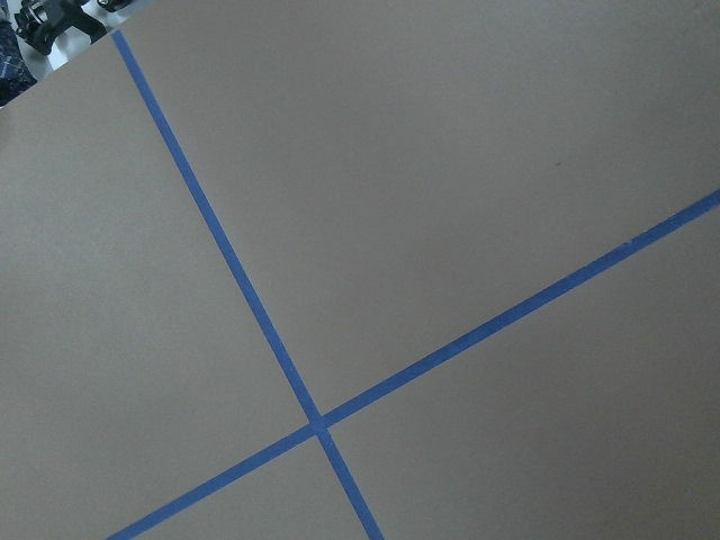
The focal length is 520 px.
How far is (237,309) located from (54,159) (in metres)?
0.224

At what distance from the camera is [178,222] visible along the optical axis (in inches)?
17.35

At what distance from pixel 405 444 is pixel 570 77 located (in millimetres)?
304

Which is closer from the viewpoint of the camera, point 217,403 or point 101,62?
point 217,403

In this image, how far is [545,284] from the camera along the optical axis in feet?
1.262

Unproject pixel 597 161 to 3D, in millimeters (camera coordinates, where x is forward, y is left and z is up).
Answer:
(387, -176, 83)

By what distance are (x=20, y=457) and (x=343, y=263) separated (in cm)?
32.3

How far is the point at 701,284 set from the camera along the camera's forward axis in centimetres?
36.6

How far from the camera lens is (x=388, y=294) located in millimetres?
404

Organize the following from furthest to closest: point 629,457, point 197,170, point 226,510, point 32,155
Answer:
point 32,155
point 197,170
point 226,510
point 629,457

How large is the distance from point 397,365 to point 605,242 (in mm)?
177

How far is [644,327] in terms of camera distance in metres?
0.370

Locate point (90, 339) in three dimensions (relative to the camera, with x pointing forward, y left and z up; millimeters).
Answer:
(444, 229, -56)

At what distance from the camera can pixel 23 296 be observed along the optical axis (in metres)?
0.459

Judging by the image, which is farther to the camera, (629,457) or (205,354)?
(205,354)

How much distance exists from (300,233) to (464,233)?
0.129m

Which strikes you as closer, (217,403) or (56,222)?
(217,403)

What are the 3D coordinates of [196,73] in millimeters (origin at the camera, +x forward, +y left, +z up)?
(452, 142, 172)

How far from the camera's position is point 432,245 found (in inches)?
15.82

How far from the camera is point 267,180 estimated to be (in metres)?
0.431

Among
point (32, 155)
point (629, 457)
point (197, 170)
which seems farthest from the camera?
point (32, 155)

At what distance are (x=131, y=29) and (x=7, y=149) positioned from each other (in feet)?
0.519

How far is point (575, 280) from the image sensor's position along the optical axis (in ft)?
1.251
